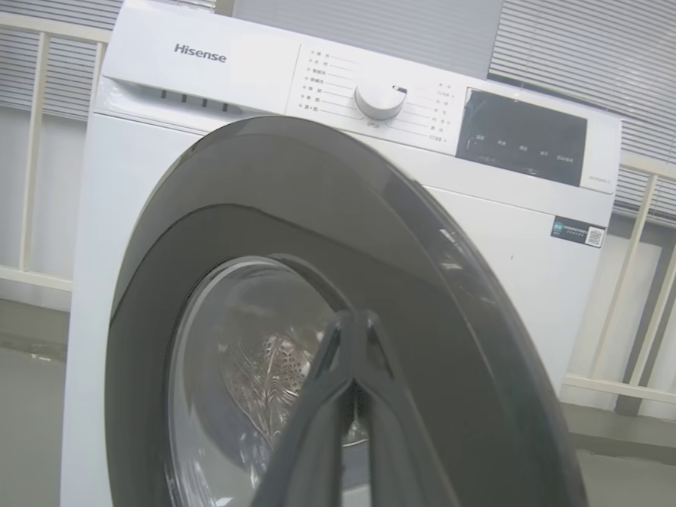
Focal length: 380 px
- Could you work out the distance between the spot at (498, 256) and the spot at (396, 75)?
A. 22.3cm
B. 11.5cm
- A. 22.3cm
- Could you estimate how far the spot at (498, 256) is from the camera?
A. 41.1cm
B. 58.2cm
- A. 41.1cm
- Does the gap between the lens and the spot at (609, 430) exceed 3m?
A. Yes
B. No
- B. No
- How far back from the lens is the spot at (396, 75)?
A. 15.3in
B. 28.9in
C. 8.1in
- A. 15.3in
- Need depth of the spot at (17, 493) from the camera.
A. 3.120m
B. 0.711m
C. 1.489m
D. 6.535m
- B. 0.711m
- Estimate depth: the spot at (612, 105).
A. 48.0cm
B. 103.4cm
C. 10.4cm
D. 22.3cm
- B. 103.4cm
